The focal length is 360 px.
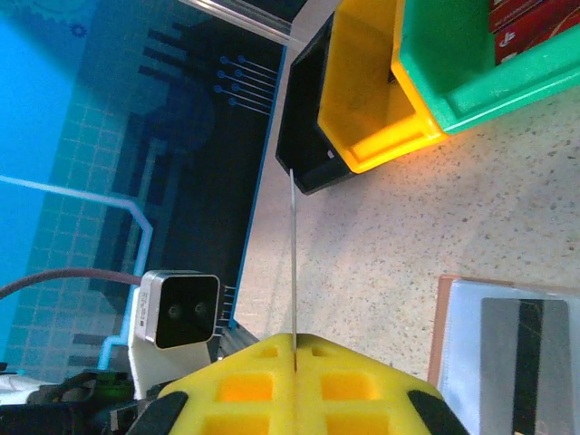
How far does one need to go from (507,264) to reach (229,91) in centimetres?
75.7

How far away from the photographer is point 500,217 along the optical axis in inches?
9.44

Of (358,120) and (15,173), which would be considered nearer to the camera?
(358,120)

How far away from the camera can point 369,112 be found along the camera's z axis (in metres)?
0.374

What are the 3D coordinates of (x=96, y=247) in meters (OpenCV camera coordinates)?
(-0.399, 0.055, 0.721)

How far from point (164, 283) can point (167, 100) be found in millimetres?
693

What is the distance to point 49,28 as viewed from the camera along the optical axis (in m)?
0.702

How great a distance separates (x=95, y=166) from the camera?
72.5 centimetres

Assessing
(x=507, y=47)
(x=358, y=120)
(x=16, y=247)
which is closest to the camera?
(x=507, y=47)

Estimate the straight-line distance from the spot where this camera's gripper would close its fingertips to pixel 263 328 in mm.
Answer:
523

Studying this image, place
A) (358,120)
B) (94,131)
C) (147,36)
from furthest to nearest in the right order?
(147,36) > (94,131) > (358,120)

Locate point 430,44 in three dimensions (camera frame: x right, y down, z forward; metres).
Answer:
(0.098, -0.125, 0.250)

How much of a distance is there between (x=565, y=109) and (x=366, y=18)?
23.4cm

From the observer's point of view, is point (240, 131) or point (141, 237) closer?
point (141, 237)

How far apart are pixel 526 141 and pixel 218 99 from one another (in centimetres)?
71.9

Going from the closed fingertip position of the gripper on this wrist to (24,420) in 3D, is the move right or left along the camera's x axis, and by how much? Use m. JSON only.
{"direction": "left", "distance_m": 0.156}

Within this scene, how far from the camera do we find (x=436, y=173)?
0.304 metres

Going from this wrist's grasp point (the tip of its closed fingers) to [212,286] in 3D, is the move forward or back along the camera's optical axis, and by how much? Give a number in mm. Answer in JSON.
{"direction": "forward", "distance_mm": 129}

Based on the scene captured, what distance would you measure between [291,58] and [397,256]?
62.7 cm

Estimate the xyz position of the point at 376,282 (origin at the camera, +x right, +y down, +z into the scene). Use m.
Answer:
(0.083, 0.060, 0.346)

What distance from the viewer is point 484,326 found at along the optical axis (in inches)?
8.63

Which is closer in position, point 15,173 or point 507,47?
point 507,47

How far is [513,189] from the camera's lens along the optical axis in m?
0.235

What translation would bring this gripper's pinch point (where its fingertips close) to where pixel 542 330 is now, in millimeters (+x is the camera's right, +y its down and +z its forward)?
(131, 23, 91)

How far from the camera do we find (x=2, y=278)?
65.0 centimetres

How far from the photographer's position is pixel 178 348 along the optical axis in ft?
0.705

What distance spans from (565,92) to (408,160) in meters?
0.138
